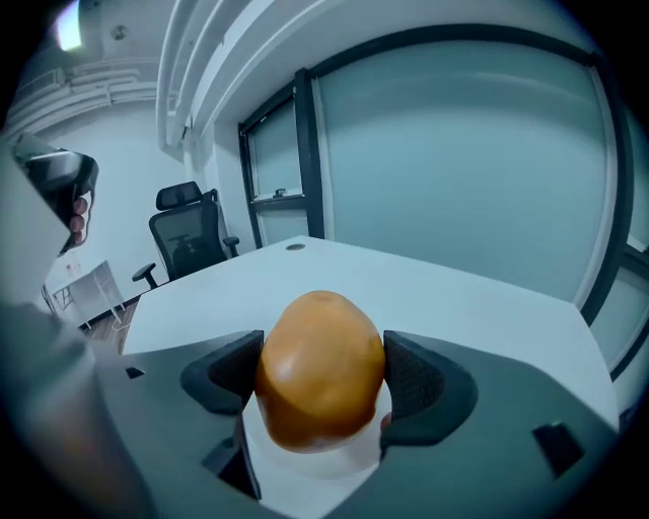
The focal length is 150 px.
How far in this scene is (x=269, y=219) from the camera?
1542mm

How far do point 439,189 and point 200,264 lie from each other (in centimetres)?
158.7

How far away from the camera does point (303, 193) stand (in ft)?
3.296

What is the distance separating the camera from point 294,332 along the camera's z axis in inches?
2.66

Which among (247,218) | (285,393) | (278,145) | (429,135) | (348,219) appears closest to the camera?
(285,393)

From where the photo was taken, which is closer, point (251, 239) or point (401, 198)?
point (401, 198)

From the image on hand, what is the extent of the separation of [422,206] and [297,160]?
0.906 metres

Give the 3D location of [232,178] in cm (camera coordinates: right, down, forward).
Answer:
(-95.3, -81.2, 135.6)

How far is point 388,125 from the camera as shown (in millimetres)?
600

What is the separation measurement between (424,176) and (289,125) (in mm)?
1021

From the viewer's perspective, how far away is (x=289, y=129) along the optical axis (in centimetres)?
95.4

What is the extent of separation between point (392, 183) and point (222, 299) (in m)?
0.862

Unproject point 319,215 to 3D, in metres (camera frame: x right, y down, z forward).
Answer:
(-0.031, -0.279, 1.007)

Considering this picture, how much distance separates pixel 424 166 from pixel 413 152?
88 millimetres

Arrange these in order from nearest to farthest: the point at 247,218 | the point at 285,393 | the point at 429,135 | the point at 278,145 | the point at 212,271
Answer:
the point at 285,393
the point at 212,271
the point at 429,135
the point at 278,145
the point at 247,218

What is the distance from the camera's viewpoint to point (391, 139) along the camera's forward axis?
2.050 ft

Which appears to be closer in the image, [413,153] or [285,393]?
[285,393]

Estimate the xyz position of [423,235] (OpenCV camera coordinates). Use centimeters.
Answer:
(51.6, -11.1, 71.7)

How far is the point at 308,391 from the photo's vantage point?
5.5cm

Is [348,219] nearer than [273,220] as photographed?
Yes

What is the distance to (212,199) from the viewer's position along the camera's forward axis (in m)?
1.451

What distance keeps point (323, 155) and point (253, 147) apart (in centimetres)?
96.5

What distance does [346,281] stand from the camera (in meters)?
0.329
